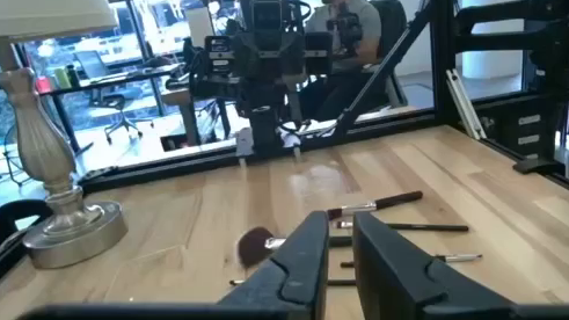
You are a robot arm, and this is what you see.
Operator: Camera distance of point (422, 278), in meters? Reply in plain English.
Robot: Point (422, 278) sits 0.065 meters from the camera.
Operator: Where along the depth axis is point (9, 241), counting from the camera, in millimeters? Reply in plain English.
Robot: Seen from the camera, point (9, 241) lies at a depth of 553 millimeters.
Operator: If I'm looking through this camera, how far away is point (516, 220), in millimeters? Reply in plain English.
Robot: Point (516, 220) sits 396 millimeters from the camera.
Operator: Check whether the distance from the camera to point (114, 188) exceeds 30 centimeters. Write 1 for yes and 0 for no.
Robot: 1
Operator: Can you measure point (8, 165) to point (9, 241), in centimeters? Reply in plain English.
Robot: The distance of point (8, 165) from point (9, 241) is about 407.6 centimeters.
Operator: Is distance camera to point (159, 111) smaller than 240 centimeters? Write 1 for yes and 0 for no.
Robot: 0
